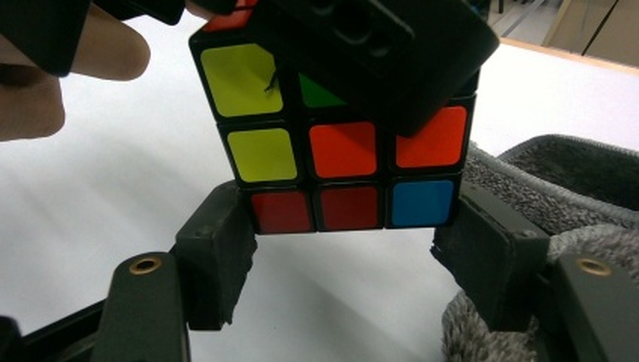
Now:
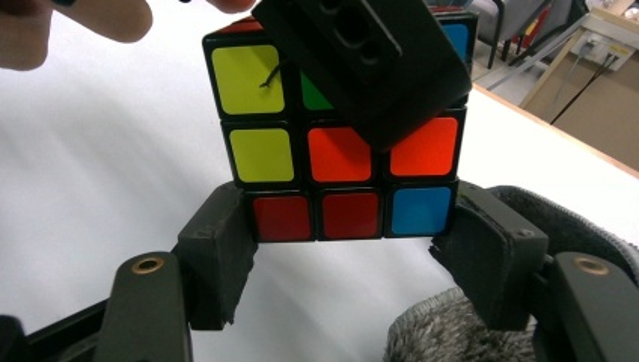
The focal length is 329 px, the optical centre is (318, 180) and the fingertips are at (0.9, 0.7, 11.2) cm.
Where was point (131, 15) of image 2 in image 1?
[129, 52]
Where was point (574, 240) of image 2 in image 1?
[635, 178]
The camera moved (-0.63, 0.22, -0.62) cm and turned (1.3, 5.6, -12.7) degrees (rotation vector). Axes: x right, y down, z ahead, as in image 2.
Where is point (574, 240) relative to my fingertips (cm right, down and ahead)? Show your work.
Match in image 1: (635, 178)
Lens distortion: small
Without the rotation = (635, 178) rotated by (-1.3, -5.6, 12.7) degrees = (572, 246)
Disparity in y = 246 - 240 = 6 px, too small to triangulate
Depth ≈ 14.7 cm
Right of the camera ≈ 11.6 cm
Down from the camera ≈ 2.7 cm
From the fingertips = (right, down, depth) - fingertips = (11.6, 2.7, 14.7) - (0.9, 0.7, 11.2) = (10.7, 2.0, 3.5) cm
Would the fingertips close on that exact spot? no
